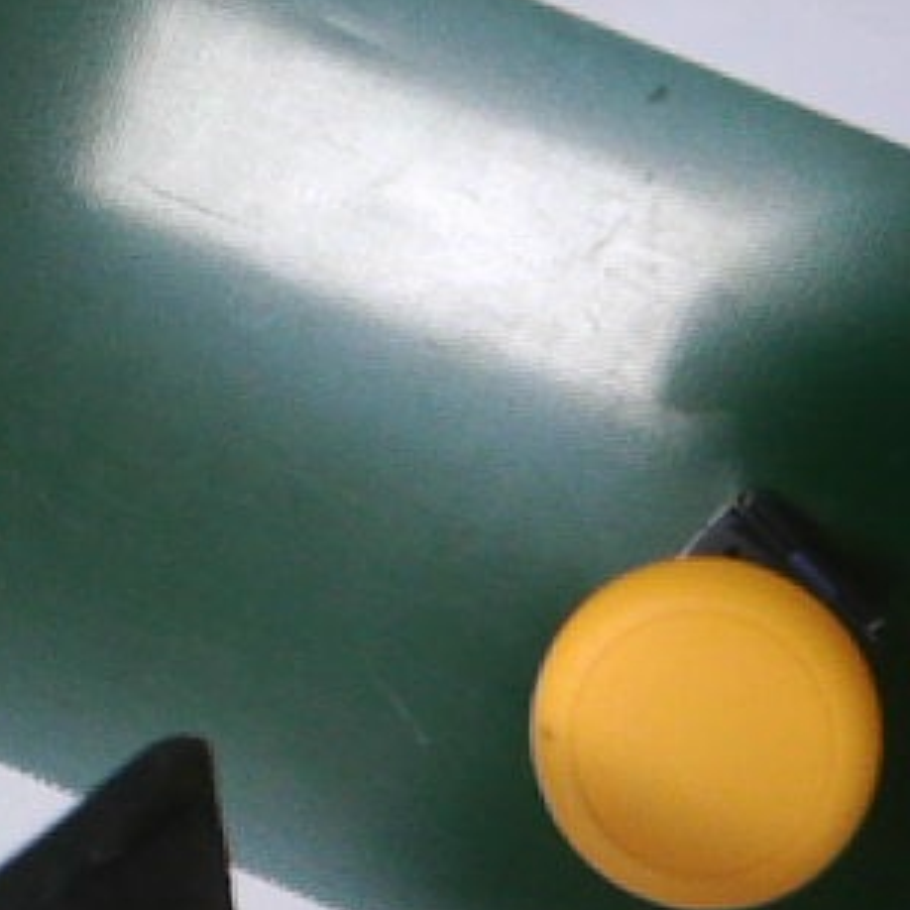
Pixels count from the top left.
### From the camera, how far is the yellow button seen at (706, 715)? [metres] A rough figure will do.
0.14 m

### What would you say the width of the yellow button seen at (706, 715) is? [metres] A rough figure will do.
0.03 m

